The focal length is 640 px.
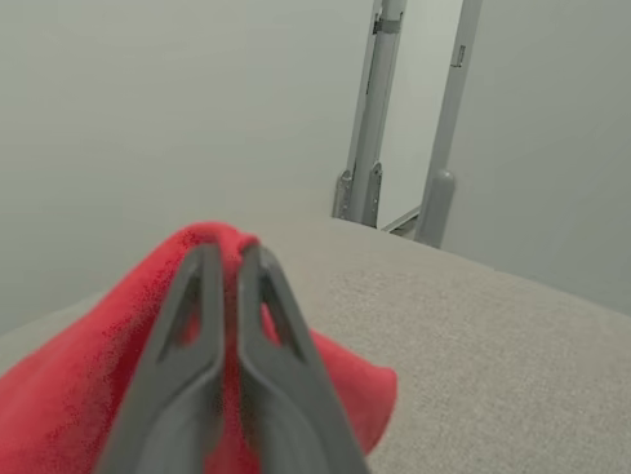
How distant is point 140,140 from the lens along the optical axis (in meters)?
0.754

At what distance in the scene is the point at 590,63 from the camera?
785 millimetres

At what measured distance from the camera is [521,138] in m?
0.855

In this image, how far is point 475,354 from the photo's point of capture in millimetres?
402

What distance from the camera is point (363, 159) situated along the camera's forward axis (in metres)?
1.139

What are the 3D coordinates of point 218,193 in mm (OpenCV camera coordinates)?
(-144, -64, 914)

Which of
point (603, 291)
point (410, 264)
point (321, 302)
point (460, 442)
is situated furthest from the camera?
point (603, 291)

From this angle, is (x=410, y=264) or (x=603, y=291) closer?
(x=410, y=264)

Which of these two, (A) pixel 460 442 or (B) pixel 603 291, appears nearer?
(A) pixel 460 442

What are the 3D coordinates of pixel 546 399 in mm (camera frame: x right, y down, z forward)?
(129, 92, 373)

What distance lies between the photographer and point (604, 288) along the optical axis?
86.4 cm

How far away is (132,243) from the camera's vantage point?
0.807m

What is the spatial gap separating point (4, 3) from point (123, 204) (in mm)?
286

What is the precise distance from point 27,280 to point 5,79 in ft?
0.774

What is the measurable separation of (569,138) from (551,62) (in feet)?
0.320

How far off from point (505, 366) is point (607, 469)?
0.083 meters

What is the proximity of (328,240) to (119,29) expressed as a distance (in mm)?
355

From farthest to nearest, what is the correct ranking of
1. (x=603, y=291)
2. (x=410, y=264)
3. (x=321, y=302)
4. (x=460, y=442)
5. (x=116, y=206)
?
(x=603, y=291) > (x=116, y=206) > (x=410, y=264) > (x=321, y=302) > (x=460, y=442)

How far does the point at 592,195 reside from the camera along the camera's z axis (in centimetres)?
82.6

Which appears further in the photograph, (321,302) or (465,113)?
(465,113)

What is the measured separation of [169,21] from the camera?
722 mm

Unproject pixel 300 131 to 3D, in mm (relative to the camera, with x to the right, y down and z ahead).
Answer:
(-27, -172, 1023)

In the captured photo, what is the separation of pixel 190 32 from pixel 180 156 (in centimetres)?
16.1
